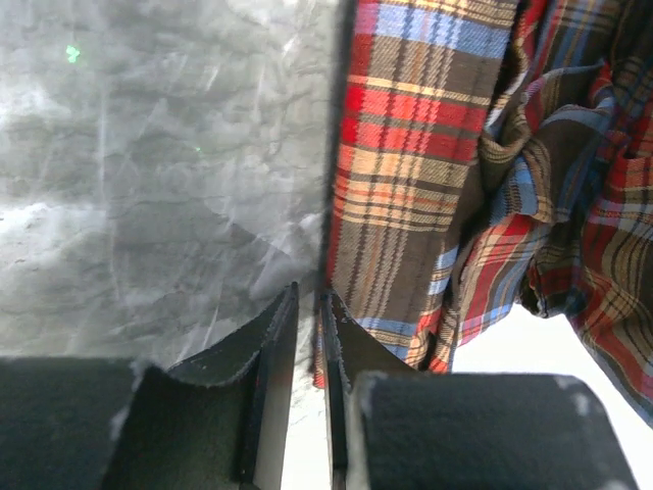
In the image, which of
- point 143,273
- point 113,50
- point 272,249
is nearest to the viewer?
point 113,50

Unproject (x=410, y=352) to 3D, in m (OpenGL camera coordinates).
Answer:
(0.037, -0.046, -0.174)

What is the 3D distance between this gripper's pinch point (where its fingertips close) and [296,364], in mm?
41

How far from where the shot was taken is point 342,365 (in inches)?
3.06

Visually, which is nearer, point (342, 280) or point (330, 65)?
point (330, 65)

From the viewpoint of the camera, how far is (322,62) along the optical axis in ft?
0.391

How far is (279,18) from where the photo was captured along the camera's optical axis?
0.104 m

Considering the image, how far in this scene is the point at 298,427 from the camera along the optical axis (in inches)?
7.80

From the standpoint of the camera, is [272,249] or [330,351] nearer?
[330,351]

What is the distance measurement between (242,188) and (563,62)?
175 mm

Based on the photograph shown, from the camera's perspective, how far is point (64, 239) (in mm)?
93

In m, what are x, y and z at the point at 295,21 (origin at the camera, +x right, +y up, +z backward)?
(-0.008, 0.061, -0.108)

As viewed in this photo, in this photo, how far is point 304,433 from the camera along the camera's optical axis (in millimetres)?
204

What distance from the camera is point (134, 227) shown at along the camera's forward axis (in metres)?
0.103

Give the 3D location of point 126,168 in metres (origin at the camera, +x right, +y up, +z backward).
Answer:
(-0.048, 0.019, -0.096)

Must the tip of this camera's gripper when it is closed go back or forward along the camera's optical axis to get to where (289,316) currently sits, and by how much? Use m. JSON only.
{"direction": "back", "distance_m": 0.028}

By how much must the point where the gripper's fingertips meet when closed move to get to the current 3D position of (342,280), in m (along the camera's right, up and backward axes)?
(0.012, 0.005, -0.002)

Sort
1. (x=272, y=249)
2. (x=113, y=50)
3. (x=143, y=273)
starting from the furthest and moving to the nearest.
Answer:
1. (x=272, y=249)
2. (x=143, y=273)
3. (x=113, y=50)

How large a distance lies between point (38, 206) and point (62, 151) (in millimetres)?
13

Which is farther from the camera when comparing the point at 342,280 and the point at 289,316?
the point at 342,280

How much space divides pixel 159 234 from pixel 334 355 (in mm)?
59

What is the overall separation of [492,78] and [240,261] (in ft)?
0.326

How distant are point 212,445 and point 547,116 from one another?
20.8cm

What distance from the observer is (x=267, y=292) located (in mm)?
144

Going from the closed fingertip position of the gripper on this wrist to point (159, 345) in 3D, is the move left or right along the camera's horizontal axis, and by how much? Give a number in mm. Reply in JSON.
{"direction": "left", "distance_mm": 45}

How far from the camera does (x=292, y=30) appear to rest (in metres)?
0.108

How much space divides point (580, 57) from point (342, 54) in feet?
0.484
